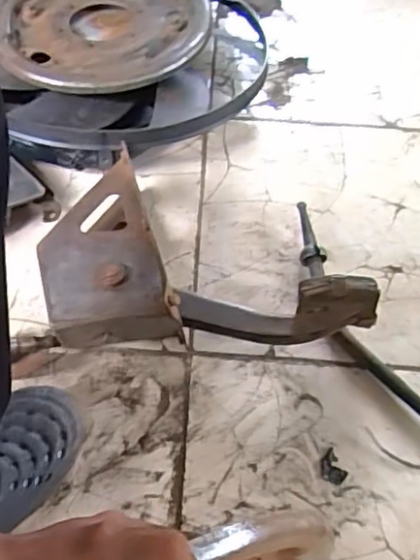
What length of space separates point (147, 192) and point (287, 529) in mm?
556

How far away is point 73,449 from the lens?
59.2cm

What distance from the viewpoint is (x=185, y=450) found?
637 mm

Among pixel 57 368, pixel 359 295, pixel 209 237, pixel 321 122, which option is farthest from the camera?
pixel 321 122

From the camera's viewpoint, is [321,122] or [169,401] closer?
[169,401]

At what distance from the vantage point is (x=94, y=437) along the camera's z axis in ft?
2.105

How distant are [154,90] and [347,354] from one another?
15.67 inches

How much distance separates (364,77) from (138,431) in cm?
61.6

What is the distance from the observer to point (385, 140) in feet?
2.822

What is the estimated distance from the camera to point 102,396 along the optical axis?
66.7cm

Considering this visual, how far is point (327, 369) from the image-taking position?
27.03 inches

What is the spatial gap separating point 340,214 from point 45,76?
1.360 feet

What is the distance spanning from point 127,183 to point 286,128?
282 millimetres

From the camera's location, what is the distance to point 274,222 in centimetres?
79.7

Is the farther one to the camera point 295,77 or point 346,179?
point 295,77

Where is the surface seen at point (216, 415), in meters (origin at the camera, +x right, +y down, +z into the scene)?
(0.007, 0.145, 0.656)

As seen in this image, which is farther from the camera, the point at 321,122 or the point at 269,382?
the point at 321,122

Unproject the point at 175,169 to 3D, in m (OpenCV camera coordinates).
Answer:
(-0.048, -0.152, 0.842)

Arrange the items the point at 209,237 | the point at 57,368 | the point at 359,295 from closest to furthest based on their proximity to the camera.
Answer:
the point at 359,295 → the point at 57,368 → the point at 209,237

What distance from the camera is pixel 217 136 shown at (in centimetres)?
87.2

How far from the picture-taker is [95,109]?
771 millimetres

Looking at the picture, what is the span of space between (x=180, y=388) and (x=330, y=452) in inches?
6.74

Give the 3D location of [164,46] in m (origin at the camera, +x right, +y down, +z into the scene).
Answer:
(-0.058, -0.297, 0.783)
